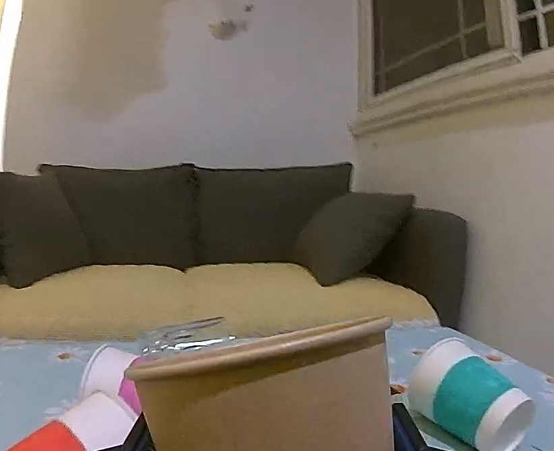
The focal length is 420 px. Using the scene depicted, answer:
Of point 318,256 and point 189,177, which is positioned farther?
point 189,177

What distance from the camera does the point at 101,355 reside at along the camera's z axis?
0.276 meters

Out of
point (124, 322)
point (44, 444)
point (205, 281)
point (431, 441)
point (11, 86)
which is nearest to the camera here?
point (44, 444)

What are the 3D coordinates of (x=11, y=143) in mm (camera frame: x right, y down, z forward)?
(-1026, -372, 1383)

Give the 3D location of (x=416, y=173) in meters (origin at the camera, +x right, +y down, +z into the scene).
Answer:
(0.431, -0.175, 1.255)

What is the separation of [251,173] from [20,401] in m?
1.175

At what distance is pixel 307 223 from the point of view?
134.0 centimetres

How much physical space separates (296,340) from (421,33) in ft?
4.644

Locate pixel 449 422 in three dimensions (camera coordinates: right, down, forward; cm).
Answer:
(13.7, 14.8, 28.0)

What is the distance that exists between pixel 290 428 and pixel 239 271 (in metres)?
1.139

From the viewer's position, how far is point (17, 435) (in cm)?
25.9

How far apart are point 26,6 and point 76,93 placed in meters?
0.521

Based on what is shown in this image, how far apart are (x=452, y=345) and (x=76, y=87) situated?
1581mm

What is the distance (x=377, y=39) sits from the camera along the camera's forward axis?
1.502 m

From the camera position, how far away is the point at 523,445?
266 mm

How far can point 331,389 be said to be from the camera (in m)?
0.074

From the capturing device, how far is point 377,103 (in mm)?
1486

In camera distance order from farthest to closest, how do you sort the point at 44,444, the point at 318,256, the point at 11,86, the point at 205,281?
1. the point at 11,86
2. the point at 318,256
3. the point at 205,281
4. the point at 44,444

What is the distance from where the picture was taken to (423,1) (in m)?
1.192

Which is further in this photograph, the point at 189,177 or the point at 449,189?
the point at 189,177

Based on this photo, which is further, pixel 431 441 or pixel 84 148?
pixel 84 148

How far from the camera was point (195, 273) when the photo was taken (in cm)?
118.3

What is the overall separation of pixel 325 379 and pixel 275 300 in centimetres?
86.3
